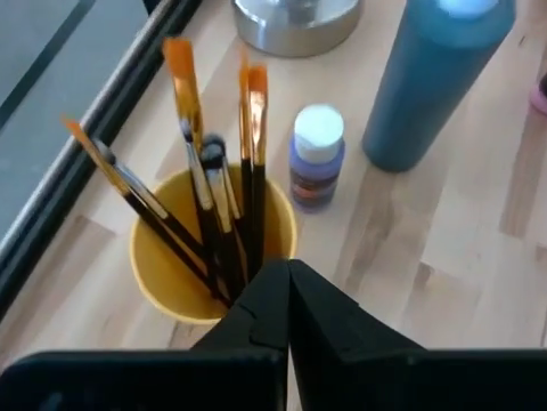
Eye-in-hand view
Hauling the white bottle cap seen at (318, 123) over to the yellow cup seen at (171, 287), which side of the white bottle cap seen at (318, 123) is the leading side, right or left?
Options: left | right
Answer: left
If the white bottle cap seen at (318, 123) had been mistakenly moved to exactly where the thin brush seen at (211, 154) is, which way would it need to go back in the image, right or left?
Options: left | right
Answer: right
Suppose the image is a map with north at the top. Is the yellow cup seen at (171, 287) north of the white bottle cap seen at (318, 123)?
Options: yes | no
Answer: no
